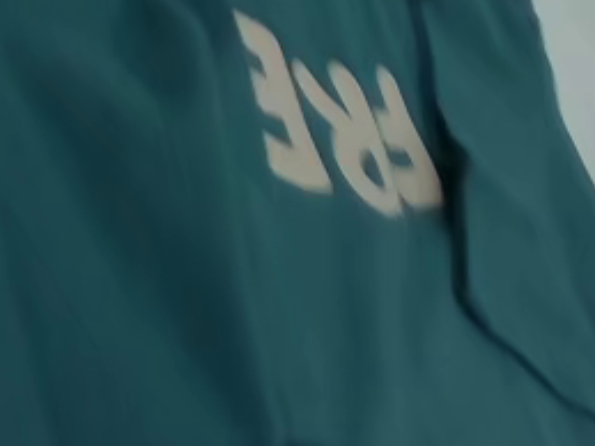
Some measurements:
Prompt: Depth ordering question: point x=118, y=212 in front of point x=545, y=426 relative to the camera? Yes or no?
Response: Yes.

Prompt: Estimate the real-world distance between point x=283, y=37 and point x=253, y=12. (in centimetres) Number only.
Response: 1.3

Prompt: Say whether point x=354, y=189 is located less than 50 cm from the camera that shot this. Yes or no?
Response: Yes.

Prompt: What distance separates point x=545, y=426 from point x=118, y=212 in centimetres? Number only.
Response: 20.7

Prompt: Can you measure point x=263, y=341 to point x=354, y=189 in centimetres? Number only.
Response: 12.3

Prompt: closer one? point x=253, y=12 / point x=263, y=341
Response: point x=263, y=341

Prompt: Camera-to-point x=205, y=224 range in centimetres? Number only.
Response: 27.6

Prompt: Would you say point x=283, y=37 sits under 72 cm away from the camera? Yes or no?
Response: Yes.

